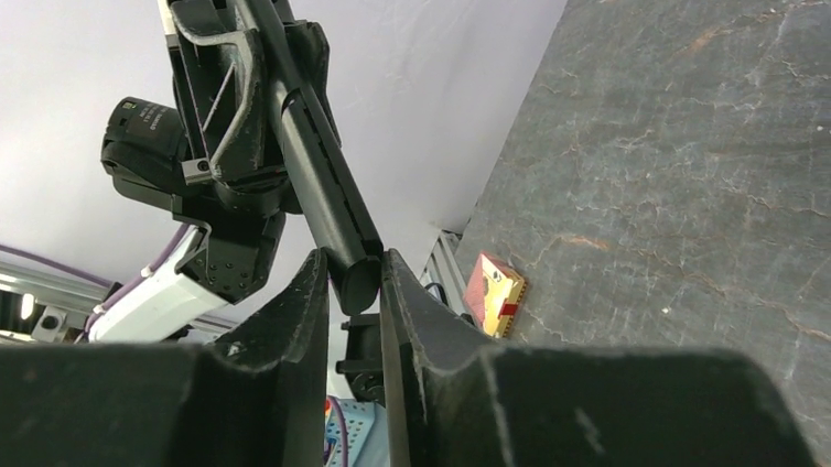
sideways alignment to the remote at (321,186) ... 1 centimeter left.
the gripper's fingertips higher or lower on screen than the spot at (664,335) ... Higher.
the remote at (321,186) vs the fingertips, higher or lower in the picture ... Higher.
